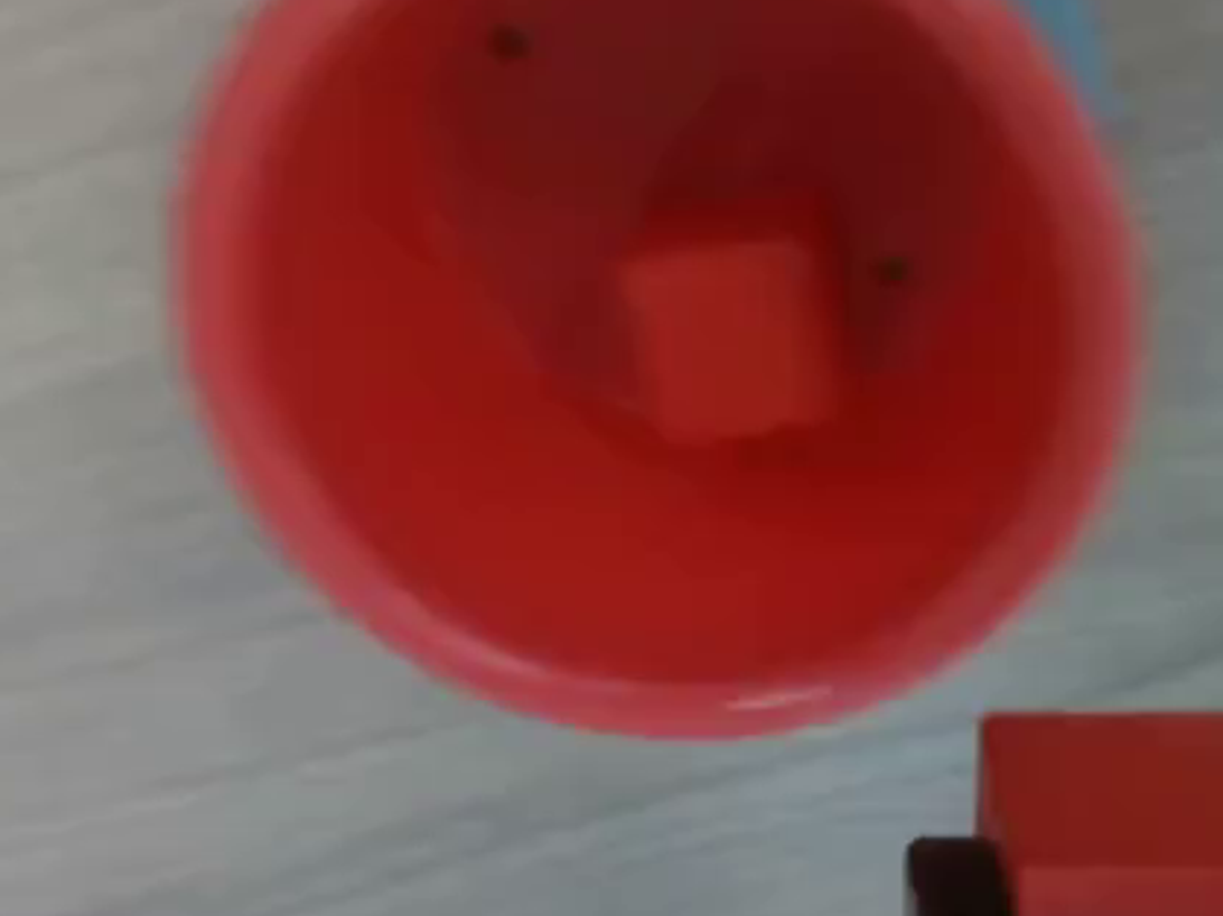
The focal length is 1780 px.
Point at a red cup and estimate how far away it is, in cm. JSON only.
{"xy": [380, 506], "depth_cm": 19.5}
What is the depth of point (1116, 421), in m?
0.17
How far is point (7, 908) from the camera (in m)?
0.30
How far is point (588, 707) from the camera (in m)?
0.19
